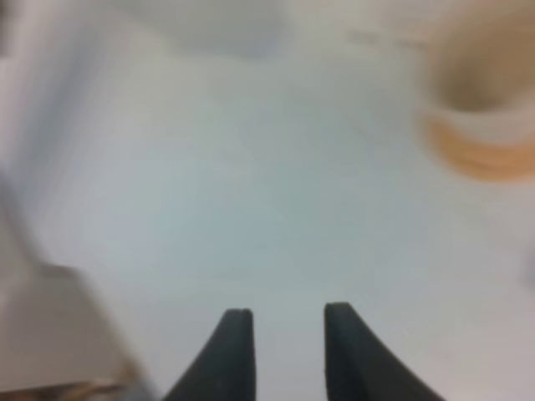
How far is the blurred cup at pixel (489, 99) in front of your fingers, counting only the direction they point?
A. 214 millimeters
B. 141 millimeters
B
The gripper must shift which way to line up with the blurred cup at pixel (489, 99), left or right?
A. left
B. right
B
